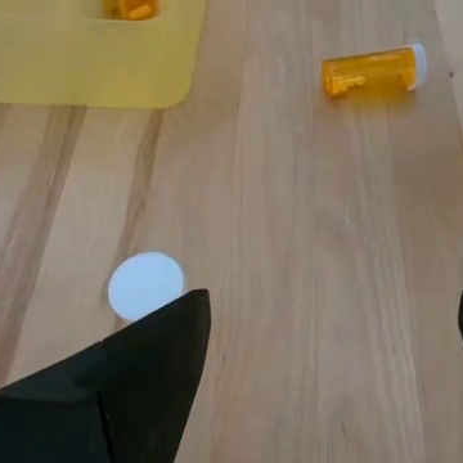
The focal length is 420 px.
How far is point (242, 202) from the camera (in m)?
0.230
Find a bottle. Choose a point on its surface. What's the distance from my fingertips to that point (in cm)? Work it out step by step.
Where the fingertips would meet: pixel (334, 304), depth ~ 10.9 cm
Bottle: pixel (390, 70), depth ~ 25.9 cm
Ahead = object depth - fingertip depth = 25.9 - 10.9 = 15.0 cm
Right of the fingertips ~ 4.9 cm
Down from the fingertips ~ -12.0 cm
Distance = sqrt(ahead**2 + right**2 + down**2) = sqrt(15.0**2 + 4.9**2 + (-12.0)**2) = 19.8 cm
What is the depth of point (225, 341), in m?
0.197
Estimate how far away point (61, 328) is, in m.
0.196
